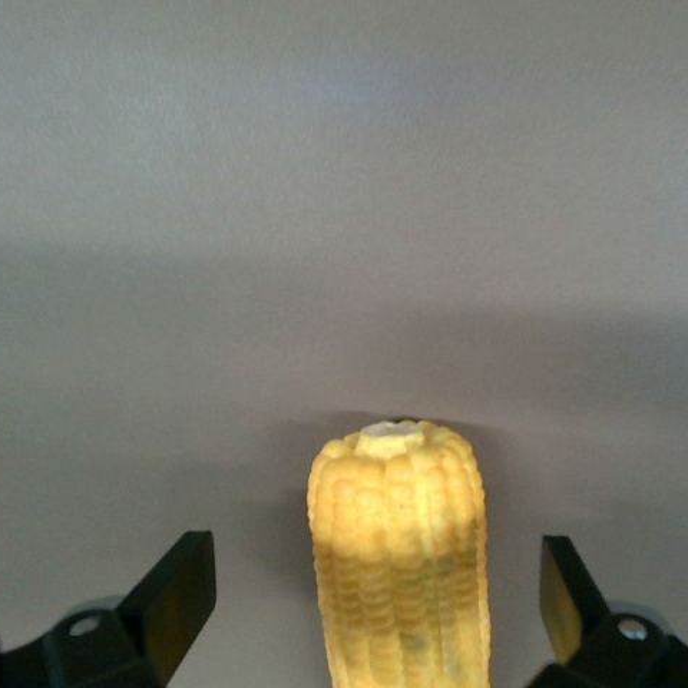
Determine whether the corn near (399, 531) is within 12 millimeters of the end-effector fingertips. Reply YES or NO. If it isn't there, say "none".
NO
